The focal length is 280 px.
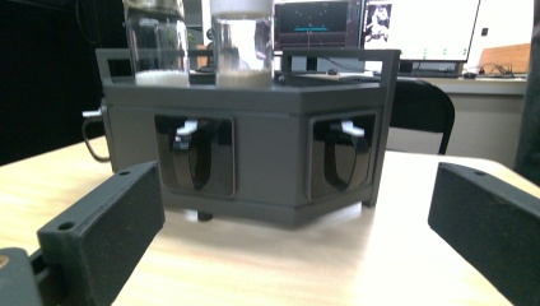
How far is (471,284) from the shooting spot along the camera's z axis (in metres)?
0.158

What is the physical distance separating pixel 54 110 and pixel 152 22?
1.526 m

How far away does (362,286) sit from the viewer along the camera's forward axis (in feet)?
0.511

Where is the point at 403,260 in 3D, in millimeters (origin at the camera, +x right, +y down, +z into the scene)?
(86, 69, 178)

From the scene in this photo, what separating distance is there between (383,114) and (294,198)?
0.094m

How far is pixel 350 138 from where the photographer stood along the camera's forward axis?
18.2 centimetres

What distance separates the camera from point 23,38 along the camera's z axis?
3.993 ft

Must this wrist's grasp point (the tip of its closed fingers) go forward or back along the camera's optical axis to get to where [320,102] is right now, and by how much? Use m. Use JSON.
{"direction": "forward", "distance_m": 0.064}

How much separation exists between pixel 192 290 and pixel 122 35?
1.654 meters

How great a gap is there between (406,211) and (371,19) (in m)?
1.744

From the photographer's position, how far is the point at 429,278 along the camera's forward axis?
0.162 meters

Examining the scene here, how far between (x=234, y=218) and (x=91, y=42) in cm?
163.2

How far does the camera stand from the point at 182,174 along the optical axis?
188 millimetres

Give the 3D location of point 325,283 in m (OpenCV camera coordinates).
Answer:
(0.032, 0.074, 0.158)

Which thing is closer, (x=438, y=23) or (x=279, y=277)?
(x=279, y=277)

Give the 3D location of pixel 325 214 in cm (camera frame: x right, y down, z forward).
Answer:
(4.3, 4.7, 21.2)

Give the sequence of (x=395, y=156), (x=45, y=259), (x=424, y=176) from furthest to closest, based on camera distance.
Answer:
1. (x=395, y=156)
2. (x=424, y=176)
3. (x=45, y=259)

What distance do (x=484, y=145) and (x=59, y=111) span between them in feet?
7.179

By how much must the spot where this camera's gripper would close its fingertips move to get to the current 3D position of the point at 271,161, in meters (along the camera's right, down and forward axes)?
(-0.007, -0.001, 0.073)

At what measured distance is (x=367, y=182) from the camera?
0.225 metres

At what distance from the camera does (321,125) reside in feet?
0.593

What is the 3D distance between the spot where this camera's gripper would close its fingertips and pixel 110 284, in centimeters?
7.1

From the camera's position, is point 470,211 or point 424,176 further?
point 424,176

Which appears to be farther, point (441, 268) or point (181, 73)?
point (181, 73)

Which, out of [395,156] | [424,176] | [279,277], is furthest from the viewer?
[395,156]

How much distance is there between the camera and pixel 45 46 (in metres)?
1.299

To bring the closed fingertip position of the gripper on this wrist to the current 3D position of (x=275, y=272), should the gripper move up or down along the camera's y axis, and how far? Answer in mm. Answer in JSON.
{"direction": "down", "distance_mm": 65}
